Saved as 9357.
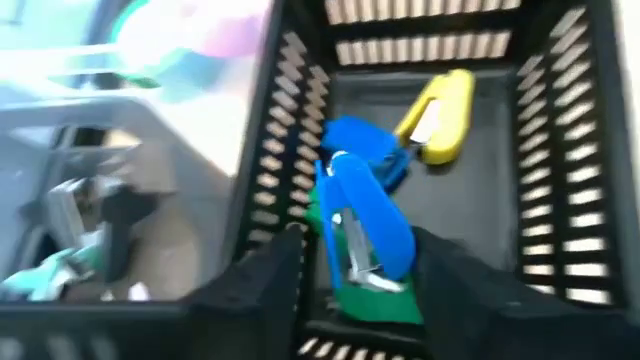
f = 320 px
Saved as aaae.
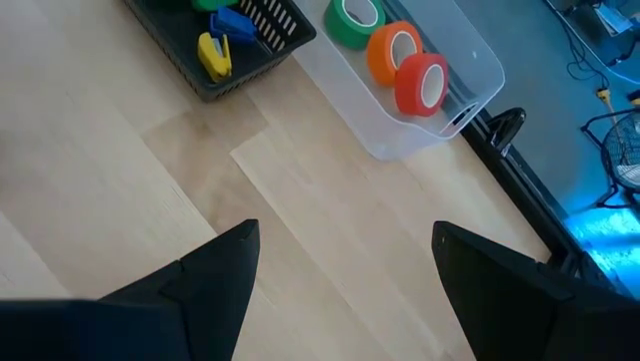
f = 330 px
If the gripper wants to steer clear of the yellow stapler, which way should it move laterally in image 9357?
Left.
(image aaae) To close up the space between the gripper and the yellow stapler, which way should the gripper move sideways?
Left.
